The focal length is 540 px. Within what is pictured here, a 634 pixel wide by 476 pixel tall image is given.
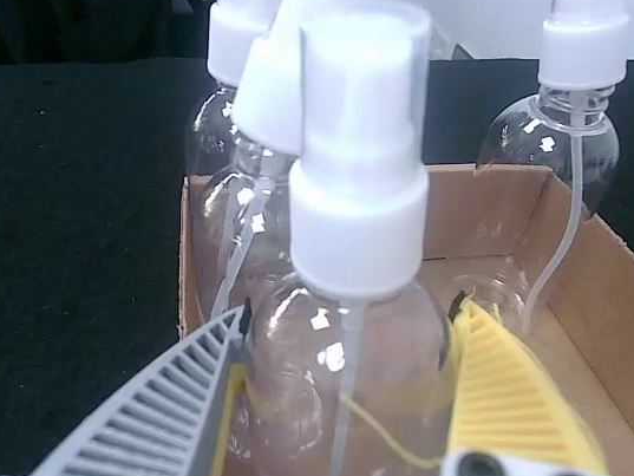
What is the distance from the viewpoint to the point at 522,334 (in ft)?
0.763

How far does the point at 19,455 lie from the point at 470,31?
1365 millimetres

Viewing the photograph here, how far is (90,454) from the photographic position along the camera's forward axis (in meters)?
0.081

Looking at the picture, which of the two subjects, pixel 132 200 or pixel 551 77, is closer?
pixel 551 77

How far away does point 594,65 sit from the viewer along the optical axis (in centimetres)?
14.9

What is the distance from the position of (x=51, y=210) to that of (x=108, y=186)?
32 mm

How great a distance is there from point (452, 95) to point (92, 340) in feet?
1.048

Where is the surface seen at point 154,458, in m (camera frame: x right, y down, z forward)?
(-0.025, 0.034, 0.083)

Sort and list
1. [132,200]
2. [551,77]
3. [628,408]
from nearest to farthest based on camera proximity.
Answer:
[551,77]
[628,408]
[132,200]

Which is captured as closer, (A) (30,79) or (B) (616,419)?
(B) (616,419)

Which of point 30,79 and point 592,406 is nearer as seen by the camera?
point 592,406

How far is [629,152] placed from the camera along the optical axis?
378mm

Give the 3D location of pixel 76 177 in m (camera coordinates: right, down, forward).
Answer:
(-0.133, -0.033, 0.296)

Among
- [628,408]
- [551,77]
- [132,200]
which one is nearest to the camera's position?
[551,77]

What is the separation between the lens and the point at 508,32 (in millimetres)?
1165

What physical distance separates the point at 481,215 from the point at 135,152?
20.3 centimetres

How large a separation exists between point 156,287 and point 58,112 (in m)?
0.171

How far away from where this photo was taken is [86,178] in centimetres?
29.6

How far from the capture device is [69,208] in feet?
0.909

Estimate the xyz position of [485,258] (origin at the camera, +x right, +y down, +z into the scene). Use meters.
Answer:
(0.082, 0.010, 0.261)

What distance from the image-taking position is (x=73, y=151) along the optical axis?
314mm

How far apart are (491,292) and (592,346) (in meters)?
0.045

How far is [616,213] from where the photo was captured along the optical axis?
0.321m
